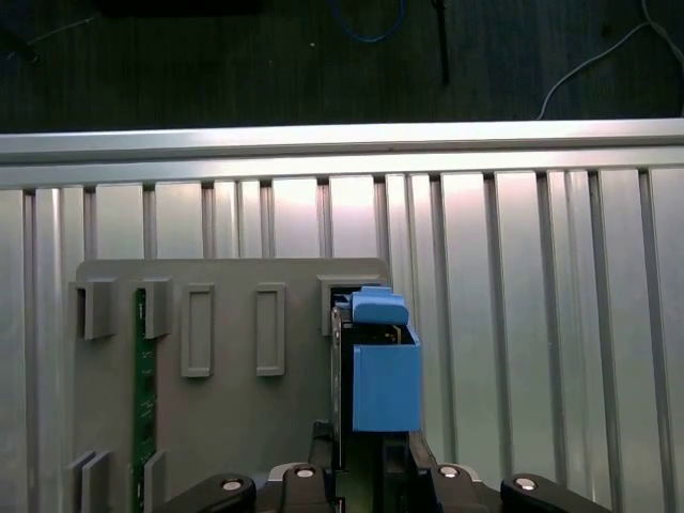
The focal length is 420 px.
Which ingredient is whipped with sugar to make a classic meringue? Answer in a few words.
Egg whites
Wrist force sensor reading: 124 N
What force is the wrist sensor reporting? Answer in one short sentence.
The wrist sensor is reporting 124 N.
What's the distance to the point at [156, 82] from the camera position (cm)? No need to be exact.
109
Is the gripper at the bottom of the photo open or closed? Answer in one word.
Closed
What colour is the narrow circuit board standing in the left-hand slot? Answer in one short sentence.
The circuit board is green.
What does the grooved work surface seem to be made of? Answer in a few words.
Metal, probably aluminium
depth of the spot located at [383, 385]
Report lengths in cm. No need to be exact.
12
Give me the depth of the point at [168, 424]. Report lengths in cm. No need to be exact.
27
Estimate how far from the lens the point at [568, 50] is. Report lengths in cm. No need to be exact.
119
